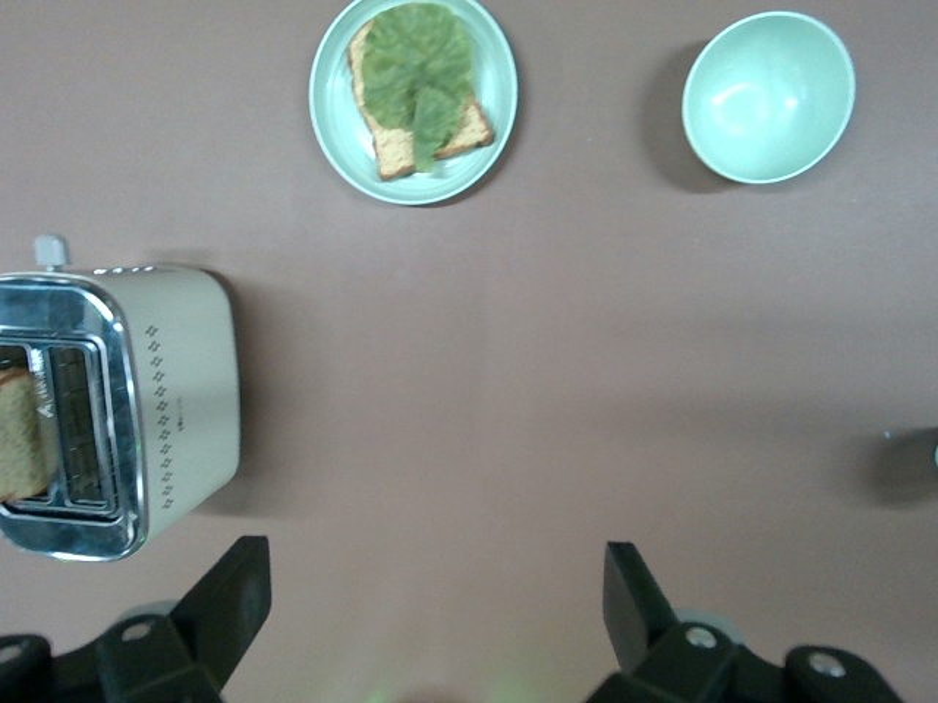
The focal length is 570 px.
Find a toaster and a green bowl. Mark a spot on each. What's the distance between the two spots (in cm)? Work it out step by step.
Toaster: at (119, 415), depth: about 46.3 cm
Green bowl: at (767, 97), depth: about 50.8 cm
Difference in the image plane: about 62.4 cm
Depth difference = 50.8 - 46.3 = 4.5 cm
Total distance = sqrt(difference in the image plane^2 + depth difference^2) = sqrt(62.4^2 + 4.5^2) = 62.6 cm
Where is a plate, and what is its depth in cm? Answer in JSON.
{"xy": [330, 104], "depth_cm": 55.3}
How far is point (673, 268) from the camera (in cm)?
55.8
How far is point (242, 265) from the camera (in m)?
0.609
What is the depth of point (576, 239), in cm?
56.3
